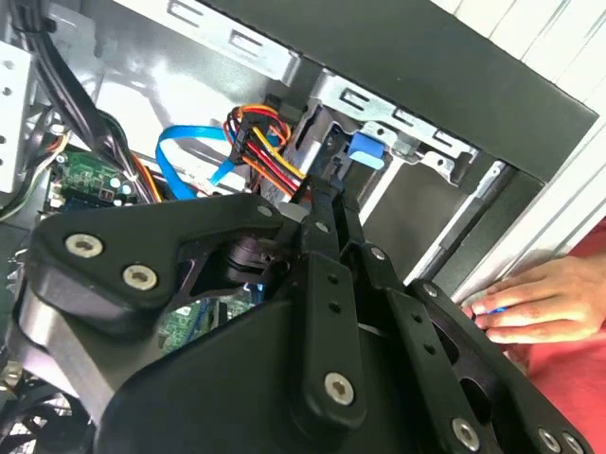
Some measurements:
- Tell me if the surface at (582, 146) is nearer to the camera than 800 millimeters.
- yes
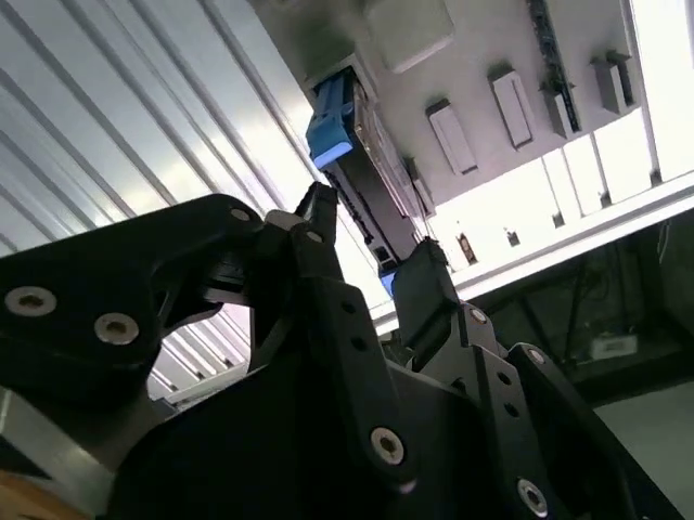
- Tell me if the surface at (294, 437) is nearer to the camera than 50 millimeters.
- no
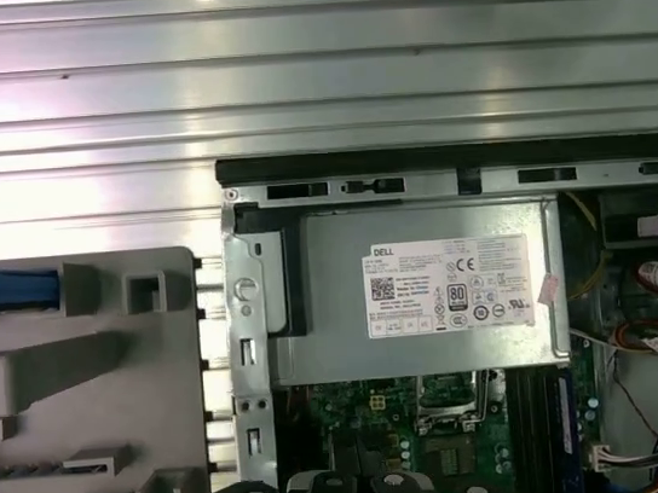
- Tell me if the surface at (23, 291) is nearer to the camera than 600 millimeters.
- yes
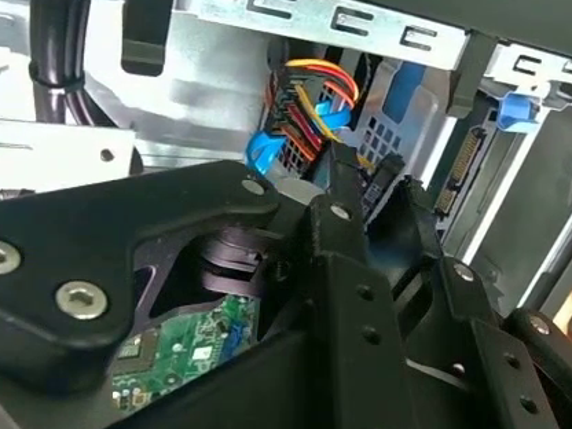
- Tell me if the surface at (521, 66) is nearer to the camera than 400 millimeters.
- yes
